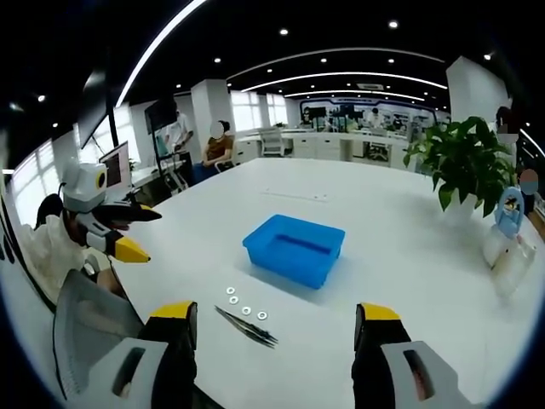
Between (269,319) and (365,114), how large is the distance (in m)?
5.406

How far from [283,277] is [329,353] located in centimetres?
16.4

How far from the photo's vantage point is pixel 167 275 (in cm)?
33.6

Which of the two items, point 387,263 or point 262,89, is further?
point 262,89

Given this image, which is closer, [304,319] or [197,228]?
[304,319]

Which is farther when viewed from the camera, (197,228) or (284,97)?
(284,97)

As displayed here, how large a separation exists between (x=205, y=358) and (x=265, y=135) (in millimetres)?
3090

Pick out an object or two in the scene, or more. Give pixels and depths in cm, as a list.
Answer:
- tweezers (247, 326): 23.4 cm
- container (286, 263): 29.1 cm

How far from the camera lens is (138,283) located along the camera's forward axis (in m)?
0.311

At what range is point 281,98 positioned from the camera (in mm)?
5294

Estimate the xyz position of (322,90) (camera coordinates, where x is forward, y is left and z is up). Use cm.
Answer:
(458.8, -150.3, 398.1)

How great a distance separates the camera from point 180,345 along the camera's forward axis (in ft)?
0.258

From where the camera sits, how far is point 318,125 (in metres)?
4.588

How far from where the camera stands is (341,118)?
13.902 feet

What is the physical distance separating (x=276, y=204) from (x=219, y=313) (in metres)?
0.386

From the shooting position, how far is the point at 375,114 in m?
3.677

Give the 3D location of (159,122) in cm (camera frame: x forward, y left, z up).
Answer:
(147.7, 126.7, 102.4)

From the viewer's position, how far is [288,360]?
0.592 ft
